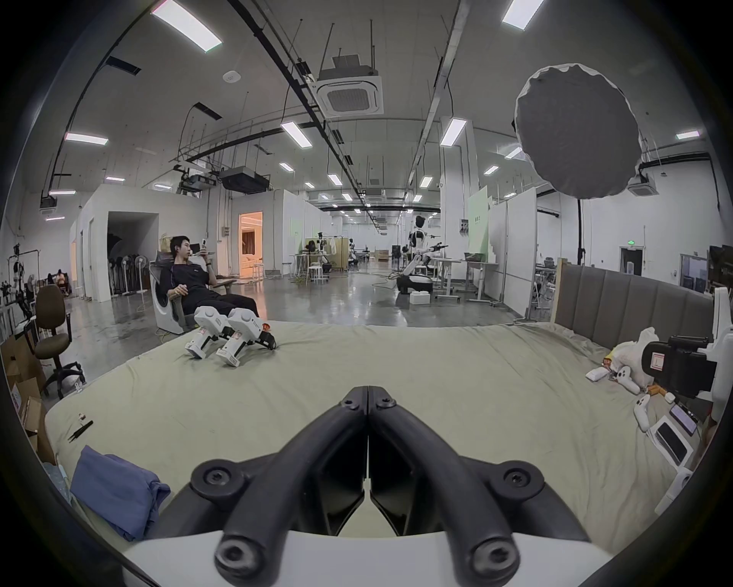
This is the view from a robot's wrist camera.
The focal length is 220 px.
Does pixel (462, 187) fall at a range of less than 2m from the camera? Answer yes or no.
No.
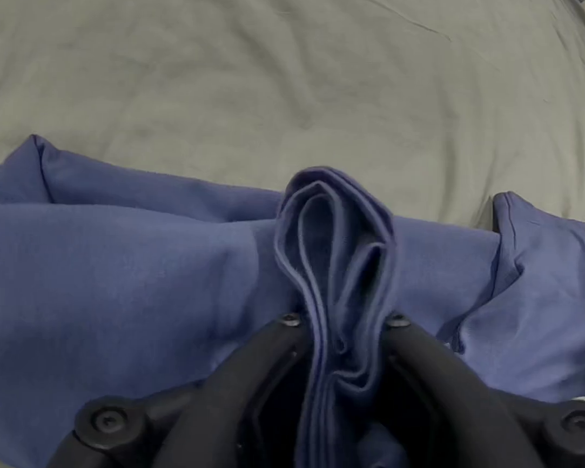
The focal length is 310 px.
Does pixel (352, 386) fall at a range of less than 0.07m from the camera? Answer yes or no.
No.
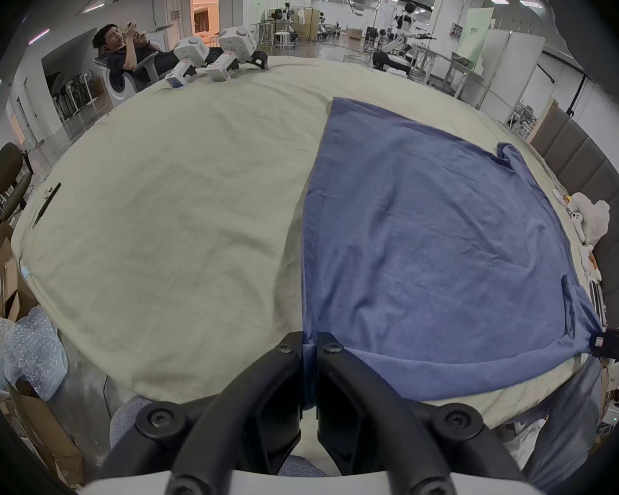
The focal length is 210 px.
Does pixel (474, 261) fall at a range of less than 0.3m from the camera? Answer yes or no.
Yes.
